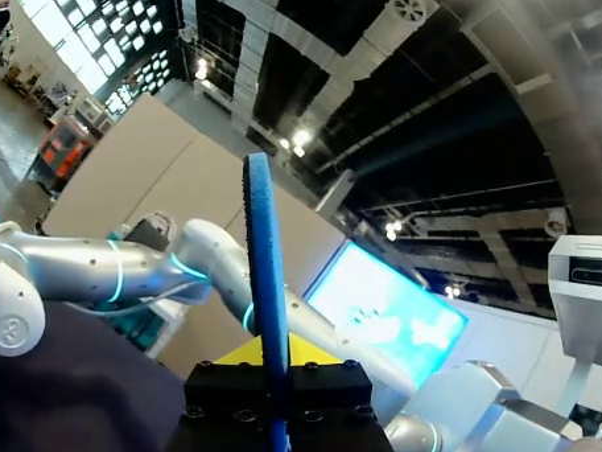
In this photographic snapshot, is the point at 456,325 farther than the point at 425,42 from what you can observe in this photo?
No

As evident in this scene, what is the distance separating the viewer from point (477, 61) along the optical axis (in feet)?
10.056

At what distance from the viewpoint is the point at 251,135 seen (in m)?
8.096

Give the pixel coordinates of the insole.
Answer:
[264, 287]

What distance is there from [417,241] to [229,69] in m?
7.330

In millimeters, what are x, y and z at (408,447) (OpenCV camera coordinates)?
(182, 355, 322)

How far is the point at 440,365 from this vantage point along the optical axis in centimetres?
144.4

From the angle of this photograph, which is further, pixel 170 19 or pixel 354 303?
pixel 170 19

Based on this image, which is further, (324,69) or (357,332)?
(324,69)

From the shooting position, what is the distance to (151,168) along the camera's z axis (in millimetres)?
2124

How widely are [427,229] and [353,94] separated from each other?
4.287 metres

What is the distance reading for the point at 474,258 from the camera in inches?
272.08

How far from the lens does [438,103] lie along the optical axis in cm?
421.4

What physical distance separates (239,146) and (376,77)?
4.755 m

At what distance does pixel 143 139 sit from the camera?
7.028 ft

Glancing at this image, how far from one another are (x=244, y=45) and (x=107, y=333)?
244.06 inches

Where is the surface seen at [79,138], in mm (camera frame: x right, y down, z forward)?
(-3067, -1250, 2863)

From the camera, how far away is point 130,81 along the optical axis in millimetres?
5641
